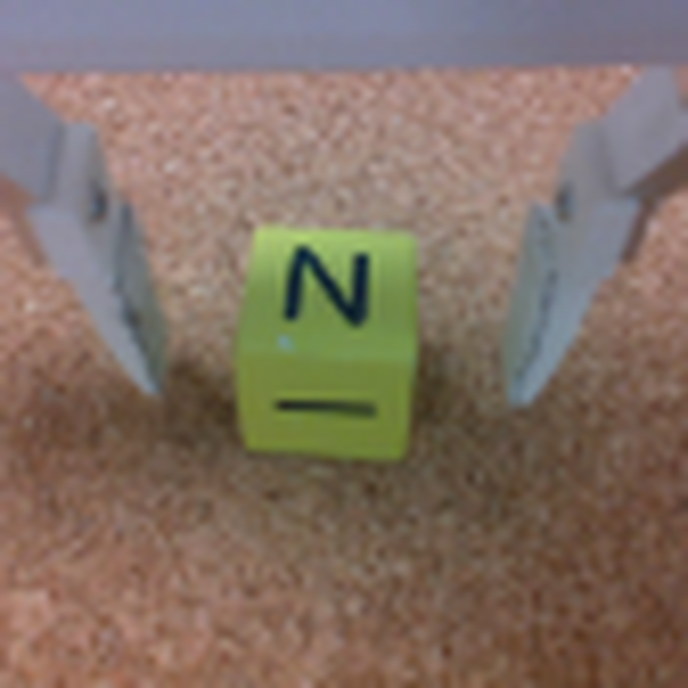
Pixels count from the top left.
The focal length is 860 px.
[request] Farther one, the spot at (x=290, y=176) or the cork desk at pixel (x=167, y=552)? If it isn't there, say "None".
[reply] The spot at (x=290, y=176), I'd say.
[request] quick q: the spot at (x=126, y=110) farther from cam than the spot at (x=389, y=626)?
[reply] yes
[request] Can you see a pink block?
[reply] no
